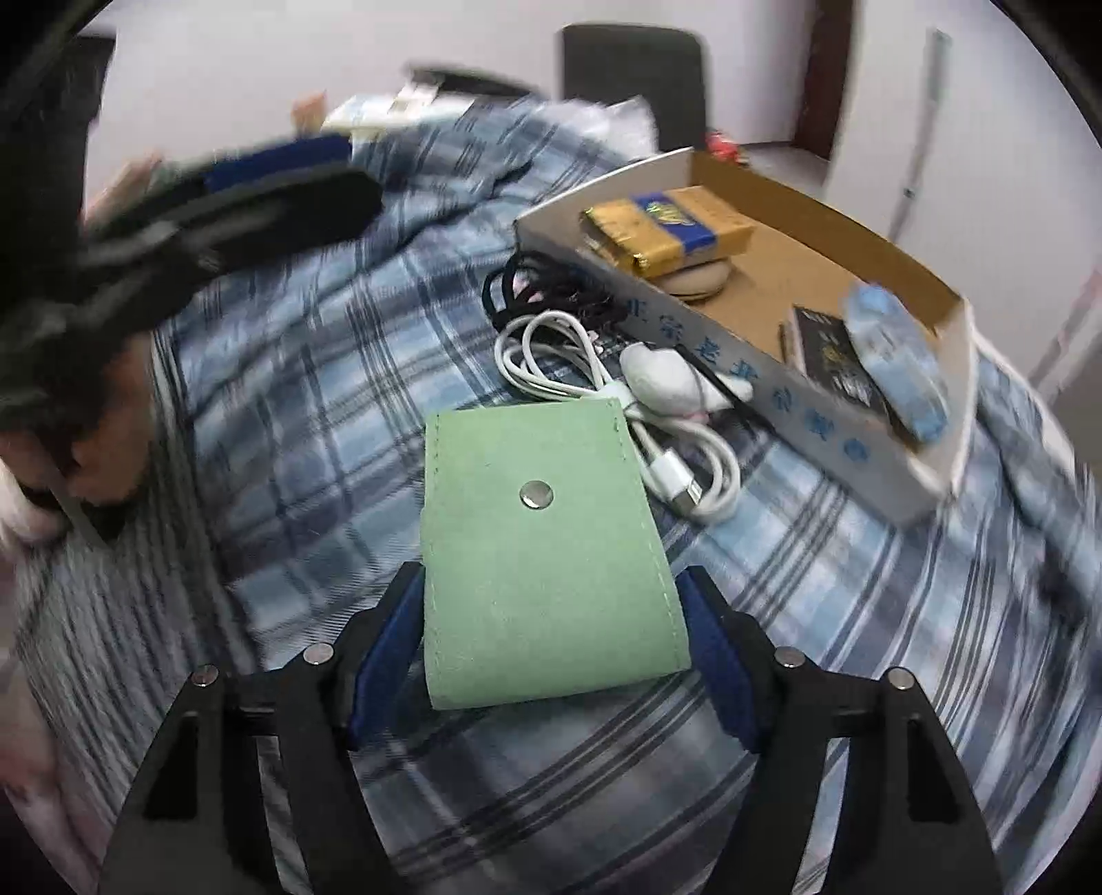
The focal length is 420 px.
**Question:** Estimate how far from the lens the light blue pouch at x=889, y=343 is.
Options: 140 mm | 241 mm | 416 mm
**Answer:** 140 mm

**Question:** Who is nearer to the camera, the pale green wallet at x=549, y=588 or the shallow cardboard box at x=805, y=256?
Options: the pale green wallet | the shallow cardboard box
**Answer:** the pale green wallet

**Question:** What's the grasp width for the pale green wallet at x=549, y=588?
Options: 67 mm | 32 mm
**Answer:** 67 mm

